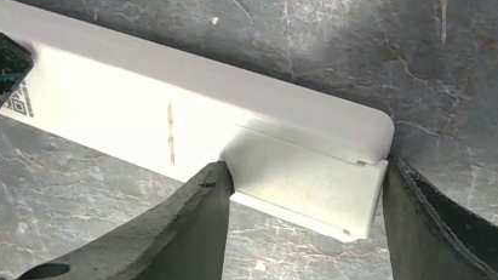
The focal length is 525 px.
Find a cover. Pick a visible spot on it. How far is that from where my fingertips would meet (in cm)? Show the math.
Where the fingertips would meet: pixel (305, 169), depth: about 14.9 cm
Cover: pixel (313, 158), depth: about 13.8 cm
Ahead = object depth - fingertip depth = 13.8 - 14.9 = -1.1 cm
Right of the fingertips: about 0.2 cm
Down from the fingertips: about -0.4 cm
Straight-line distance = sqrt(ahead^2 + right^2 + down^2) = sqrt((-1.1)^2 + 0.2^2 + (-0.4)^2) = 1.2 cm
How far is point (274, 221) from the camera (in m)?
0.18
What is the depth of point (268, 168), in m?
0.14
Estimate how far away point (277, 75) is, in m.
0.15
